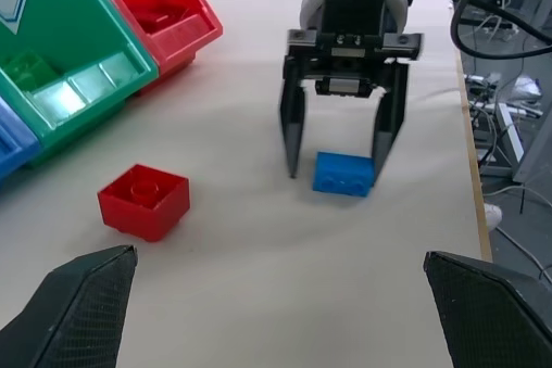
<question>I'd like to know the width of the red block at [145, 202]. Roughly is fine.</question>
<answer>38 millimeters</answer>
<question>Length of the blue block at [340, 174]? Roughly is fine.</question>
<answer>31 millimeters</answer>
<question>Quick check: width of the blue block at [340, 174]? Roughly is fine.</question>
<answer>21 millimeters</answer>
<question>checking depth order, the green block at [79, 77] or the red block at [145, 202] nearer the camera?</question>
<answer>the red block</answer>
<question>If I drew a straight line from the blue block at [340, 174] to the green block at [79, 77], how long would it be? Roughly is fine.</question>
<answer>160 millimeters</answer>
